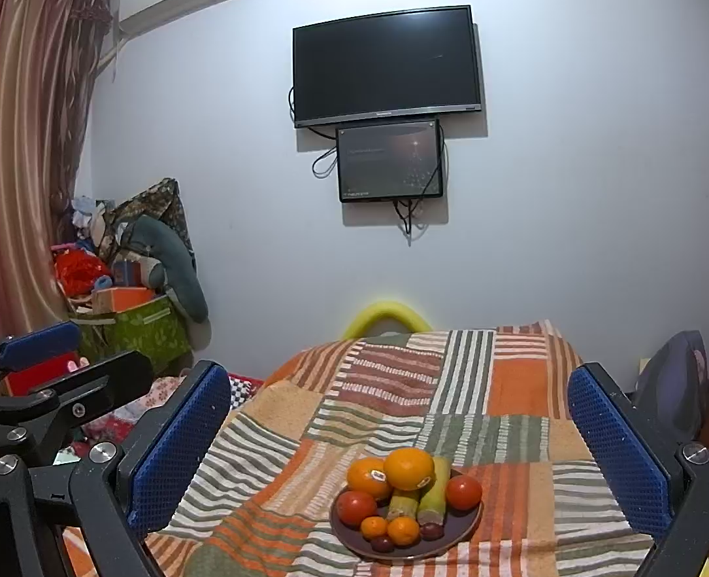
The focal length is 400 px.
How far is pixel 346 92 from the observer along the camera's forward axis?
4.635 ft

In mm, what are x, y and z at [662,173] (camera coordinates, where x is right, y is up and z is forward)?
(1225, 441, 1222)

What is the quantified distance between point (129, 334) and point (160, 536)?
1270mm

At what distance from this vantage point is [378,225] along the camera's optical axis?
1.577m

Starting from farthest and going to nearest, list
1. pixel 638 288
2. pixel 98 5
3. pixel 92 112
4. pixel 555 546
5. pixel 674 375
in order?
pixel 92 112 > pixel 98 5 > pixel 638 288 > pixel 674 375 > pixel 555 546

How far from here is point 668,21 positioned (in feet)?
3.400

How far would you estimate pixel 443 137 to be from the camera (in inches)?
55.89

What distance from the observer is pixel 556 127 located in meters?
1.309

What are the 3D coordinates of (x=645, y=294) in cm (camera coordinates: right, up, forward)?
(118.5, -4.7, 134.7)

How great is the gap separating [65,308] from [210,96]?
3.927 feet

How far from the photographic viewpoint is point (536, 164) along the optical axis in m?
1.363

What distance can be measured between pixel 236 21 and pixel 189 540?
1.945 m

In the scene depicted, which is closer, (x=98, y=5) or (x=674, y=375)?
(x=674, y=375)

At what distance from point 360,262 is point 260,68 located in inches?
37.98

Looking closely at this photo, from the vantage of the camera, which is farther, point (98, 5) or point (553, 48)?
point (98, 5)

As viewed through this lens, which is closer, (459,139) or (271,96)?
(459,139)

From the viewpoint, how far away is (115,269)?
1577 mm

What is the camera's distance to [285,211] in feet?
5.451

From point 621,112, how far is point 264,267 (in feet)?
5.375

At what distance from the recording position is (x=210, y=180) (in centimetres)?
172.3

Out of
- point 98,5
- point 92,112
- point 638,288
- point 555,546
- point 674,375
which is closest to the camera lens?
point 555,546

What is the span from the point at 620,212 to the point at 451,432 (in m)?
1.218

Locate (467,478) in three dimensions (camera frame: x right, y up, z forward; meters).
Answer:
(0.135, -0.241, 0.453)
